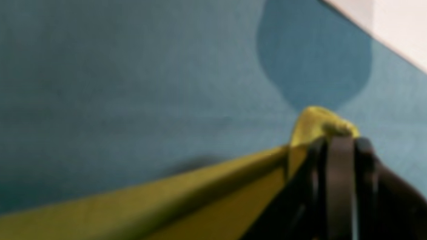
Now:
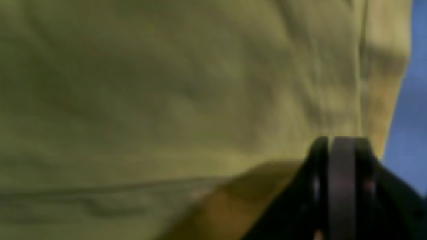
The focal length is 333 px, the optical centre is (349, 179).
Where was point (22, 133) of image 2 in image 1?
out of view
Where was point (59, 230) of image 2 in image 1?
out of view
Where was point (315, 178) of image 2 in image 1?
on the gripper
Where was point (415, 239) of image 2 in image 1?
on the gripper
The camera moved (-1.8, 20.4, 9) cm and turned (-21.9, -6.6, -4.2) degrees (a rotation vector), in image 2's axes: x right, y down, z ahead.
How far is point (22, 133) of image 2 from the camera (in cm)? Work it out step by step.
In image 1: out of view, so can't triangulate
Estimated depth ≈ 11.2 cm
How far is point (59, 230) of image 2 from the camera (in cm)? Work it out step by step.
In image 1: out of view, so can't triangulate
Estimated depth ≈ 12.1 cm
